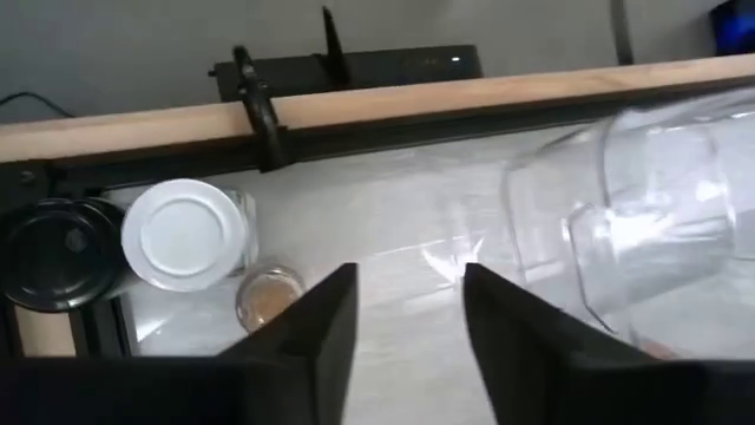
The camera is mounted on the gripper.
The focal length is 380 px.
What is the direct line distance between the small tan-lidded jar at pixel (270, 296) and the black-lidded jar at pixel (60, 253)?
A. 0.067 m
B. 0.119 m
B.
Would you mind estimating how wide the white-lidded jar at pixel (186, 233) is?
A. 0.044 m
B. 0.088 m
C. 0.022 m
A.
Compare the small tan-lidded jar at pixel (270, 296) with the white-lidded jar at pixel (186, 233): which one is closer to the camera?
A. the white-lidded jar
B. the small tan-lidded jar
A.
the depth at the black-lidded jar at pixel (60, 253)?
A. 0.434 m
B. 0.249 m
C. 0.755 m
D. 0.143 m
D.
